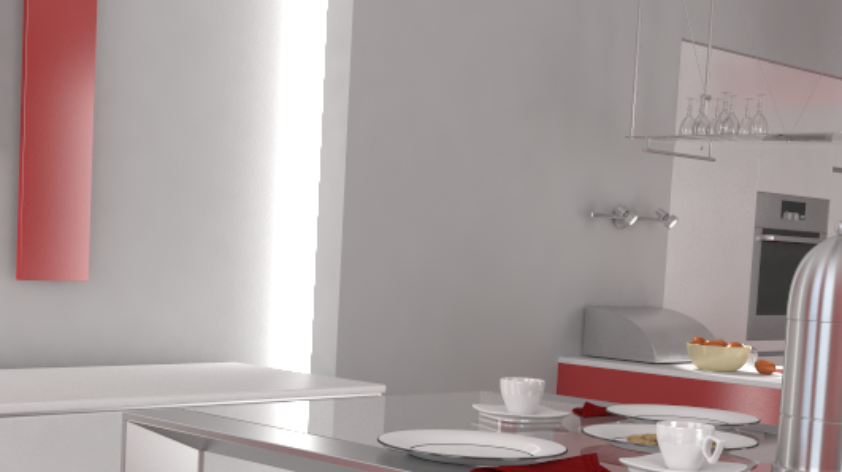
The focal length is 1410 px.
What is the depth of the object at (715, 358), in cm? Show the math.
Edges: (687, 351), (751, 354)
True span ≈ 20.6 cm
Span in the image = sqrt((751 - 687)^2 + (354 - 351)^2) = 64 px
Distance = focal length * true span / span in the image = 1410 * 20.6 / 64 = 453.8 cm
